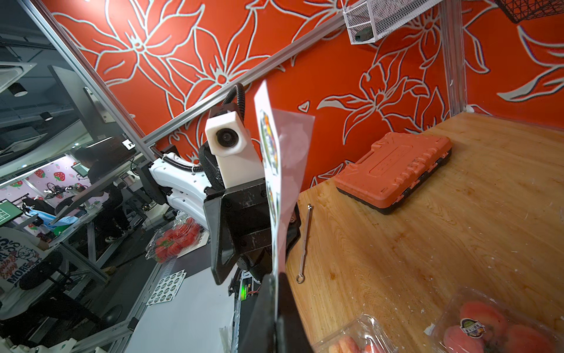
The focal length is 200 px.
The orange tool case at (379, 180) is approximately 27 centimetres in width.
